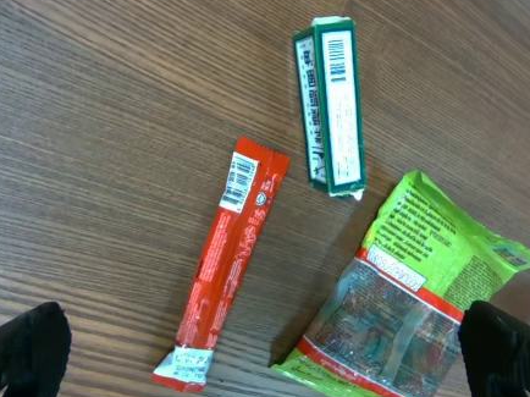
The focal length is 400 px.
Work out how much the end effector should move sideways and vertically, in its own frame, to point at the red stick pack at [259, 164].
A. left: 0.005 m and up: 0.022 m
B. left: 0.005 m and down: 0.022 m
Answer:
B. left: 0.005 m and down: 0.022 m
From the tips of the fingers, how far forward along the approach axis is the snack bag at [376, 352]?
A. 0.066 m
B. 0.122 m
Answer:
B. 0.122 m
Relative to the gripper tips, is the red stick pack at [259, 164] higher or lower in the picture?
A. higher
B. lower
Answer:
A. higher
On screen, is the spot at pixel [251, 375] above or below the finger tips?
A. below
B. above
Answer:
A. below
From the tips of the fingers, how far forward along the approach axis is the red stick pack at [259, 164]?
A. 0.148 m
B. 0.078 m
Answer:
A. 0.148 m
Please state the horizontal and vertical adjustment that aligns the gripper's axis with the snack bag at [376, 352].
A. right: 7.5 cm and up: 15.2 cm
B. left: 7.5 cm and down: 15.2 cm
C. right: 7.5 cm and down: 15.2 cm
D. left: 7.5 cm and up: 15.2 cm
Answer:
C. right: 7.5 cm and down: 15.2 cm
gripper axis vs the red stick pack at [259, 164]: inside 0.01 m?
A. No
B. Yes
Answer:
A. No
